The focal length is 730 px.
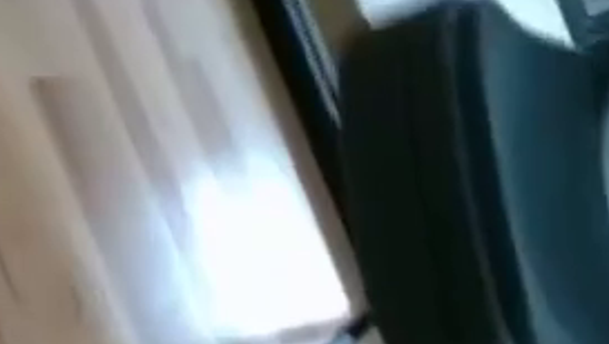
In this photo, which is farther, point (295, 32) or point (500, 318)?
point (295, 32)

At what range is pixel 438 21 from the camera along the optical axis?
0.469 feet

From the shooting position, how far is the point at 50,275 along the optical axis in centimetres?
26.0

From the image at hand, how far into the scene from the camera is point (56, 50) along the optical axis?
0.299 m

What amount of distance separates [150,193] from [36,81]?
2.74 inches

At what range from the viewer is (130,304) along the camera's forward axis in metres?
0.289

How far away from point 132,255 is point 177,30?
13.0 cm

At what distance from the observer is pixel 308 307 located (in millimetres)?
396

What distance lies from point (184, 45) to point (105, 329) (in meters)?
0.161

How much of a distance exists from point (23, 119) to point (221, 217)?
116 millimetres

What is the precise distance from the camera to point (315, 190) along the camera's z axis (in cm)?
43.8

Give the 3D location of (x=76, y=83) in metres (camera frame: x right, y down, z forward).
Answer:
(-0.097, -0.038, 0.303)

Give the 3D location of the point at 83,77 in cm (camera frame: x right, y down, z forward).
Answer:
(-9.5, -4.1, 30.7)

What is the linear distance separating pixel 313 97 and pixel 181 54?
0.351 ft

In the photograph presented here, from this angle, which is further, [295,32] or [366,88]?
[295,32]

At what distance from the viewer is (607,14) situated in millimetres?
2932

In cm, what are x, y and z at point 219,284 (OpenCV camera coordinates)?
(-4.0, 5.3, 33.9)

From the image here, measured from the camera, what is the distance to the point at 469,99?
13.8cm

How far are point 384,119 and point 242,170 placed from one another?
246mm

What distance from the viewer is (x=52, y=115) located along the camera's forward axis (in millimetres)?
285
